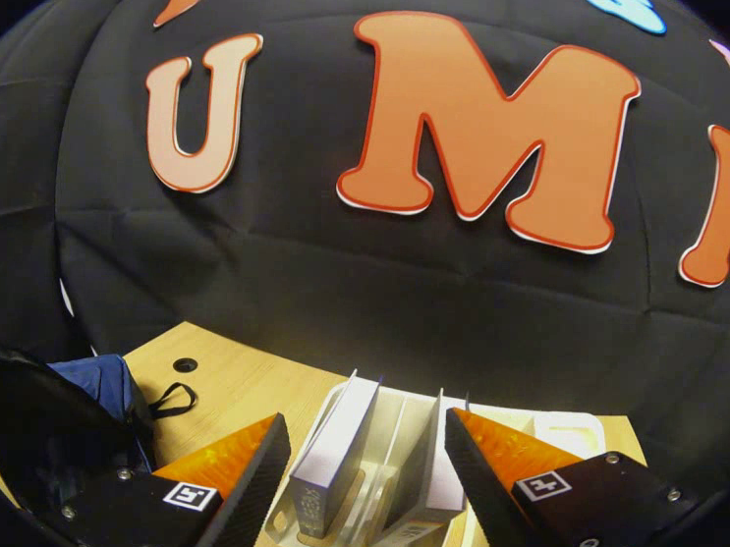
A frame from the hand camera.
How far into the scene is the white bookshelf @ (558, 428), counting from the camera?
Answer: It's 26.2cm away.
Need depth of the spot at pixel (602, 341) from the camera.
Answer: Roughly 34.9cm.
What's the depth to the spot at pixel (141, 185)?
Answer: Looks like 46.2cm.
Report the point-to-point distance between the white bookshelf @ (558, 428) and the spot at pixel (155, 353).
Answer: Around 73.7cm, point to point.
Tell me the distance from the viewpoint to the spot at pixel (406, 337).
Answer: It's roughly 46.1cm from the lens.
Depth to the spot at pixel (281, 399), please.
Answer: The spot at pixel (281, 399) sits about 50.2cm away.
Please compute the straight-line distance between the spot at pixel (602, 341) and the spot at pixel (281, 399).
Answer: Roughly 53.8cm in a straight line.
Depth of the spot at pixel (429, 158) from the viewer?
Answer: Maybe 32.5cm.
